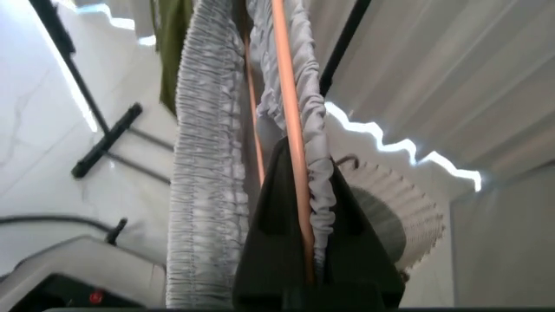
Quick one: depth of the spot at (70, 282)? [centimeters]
The spot at (70, 282) sits about 69.8 centimeters away.

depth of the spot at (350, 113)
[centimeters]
Roughly 149.0 centimeters.

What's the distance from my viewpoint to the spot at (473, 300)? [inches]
42.5 inches.

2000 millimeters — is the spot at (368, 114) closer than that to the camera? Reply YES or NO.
YES

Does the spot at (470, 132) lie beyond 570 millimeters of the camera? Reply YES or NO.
YES

